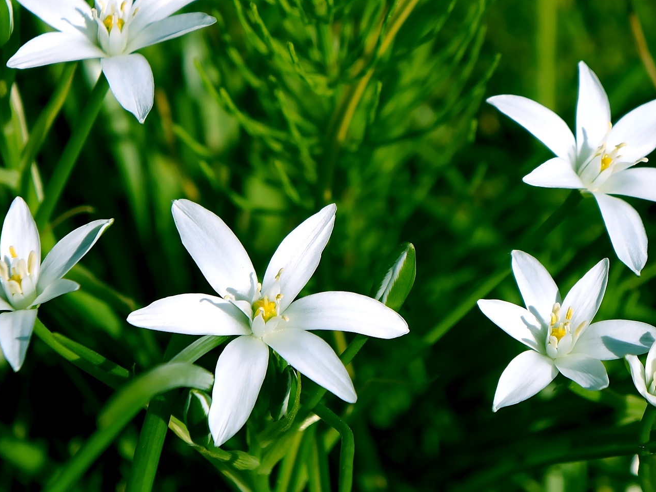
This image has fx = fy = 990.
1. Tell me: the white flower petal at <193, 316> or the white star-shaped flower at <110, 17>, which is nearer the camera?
Closer: the white flower petal
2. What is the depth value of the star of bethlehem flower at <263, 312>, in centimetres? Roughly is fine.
Estimated at 15 cm.
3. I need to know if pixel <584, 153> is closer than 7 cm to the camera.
no
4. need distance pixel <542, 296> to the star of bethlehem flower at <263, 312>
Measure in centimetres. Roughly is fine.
About 5 cm, straight-line.
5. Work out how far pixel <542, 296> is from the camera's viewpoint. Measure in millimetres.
Close to 162 mm.
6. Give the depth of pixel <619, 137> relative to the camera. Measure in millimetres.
Its depth is about 177 mm.
